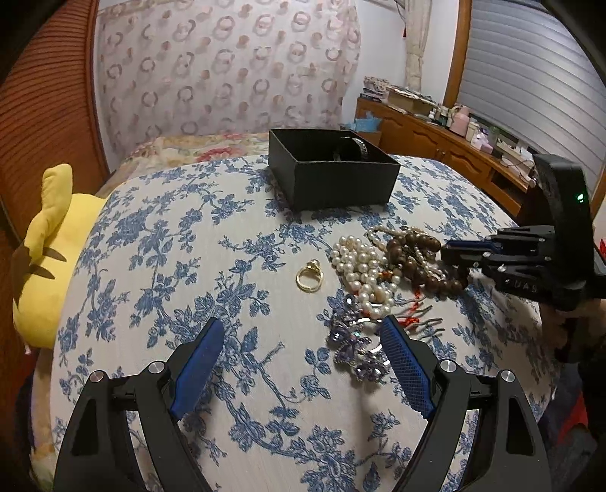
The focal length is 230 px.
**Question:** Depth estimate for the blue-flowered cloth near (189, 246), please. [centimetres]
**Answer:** I'd say 19.6 centimetres.

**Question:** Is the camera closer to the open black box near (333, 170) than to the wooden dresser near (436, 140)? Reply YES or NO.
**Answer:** YES

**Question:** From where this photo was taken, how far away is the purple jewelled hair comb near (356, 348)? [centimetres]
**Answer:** It's about 13.4 centimetres away.

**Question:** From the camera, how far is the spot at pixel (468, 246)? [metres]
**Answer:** Looks like 0.189 metres.

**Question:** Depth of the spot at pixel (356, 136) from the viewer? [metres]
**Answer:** Close to 0.307 metres.

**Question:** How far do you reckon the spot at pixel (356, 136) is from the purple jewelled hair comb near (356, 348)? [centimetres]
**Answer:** Roughly 29.8 centimetres in a straight line.

